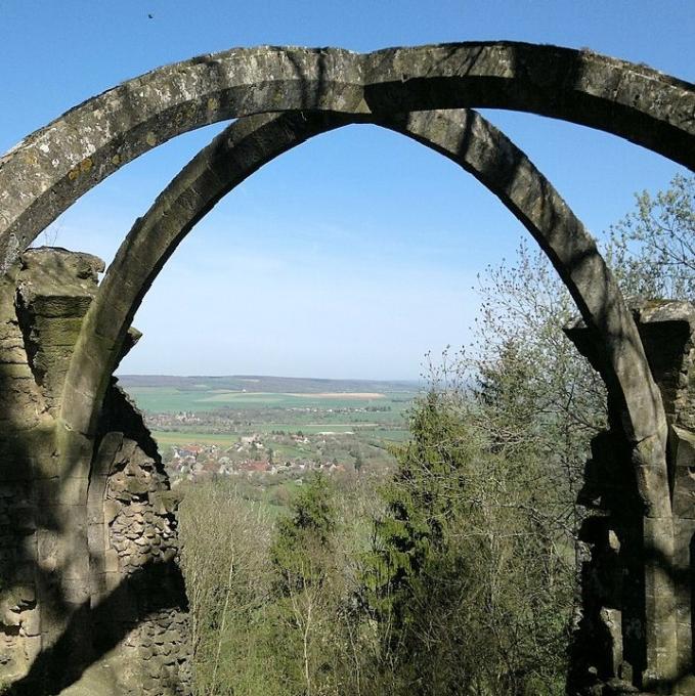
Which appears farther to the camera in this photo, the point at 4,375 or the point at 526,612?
the point at 526,612

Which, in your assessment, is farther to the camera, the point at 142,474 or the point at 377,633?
the point at 377,633

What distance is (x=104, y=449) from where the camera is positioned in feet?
21.0

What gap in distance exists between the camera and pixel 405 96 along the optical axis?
3.55m

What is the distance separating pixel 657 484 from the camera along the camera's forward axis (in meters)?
4.86

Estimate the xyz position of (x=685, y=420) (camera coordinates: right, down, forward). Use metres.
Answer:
(2.26, 0.48, 4.94)

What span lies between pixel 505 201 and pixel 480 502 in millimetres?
8403

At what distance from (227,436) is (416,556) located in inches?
1932

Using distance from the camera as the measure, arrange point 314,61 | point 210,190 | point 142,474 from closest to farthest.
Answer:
point 314,61 → point 210,190 → point 142,474

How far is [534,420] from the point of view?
523 inches

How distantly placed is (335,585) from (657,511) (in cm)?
1386

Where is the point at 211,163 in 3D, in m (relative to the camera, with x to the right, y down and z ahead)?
(-0.83, -1.12, 4.50)

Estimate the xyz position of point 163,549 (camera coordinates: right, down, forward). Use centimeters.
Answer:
(-172, 188, 689)

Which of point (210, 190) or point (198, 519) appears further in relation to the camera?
point (198, 519)

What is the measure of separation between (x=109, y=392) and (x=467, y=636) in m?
7.45

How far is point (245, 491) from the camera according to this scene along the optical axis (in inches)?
1240

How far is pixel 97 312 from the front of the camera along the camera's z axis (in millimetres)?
5082

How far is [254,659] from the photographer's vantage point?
15.8 metres

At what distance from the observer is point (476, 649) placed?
11.0 meters

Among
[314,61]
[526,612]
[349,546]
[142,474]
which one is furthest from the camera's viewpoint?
[349,546]

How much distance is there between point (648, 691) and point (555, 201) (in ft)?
10.6

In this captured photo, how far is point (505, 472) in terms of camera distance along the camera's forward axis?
12.8m

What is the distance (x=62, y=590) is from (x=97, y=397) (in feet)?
4.53
